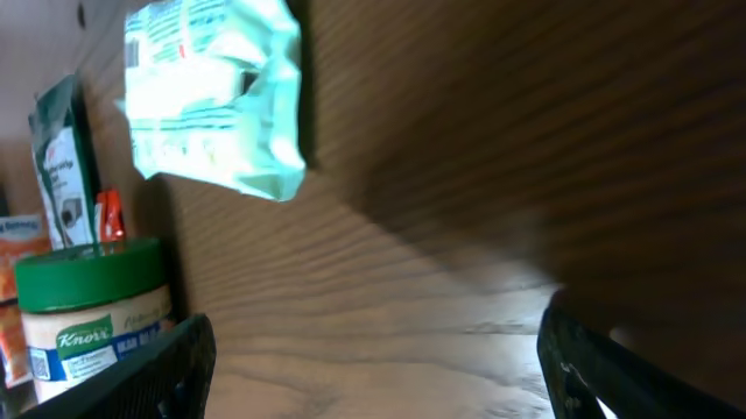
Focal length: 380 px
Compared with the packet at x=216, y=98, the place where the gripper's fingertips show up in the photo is lower.
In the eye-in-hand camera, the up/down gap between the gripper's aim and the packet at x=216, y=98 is 2.0 inches up.
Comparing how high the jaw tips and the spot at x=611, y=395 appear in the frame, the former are higher.
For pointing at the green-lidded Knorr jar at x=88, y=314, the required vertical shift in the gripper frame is down.
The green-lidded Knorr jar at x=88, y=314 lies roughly 6.3 inches from the fingertips.
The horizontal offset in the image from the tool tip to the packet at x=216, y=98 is 2.2 inches to the left.
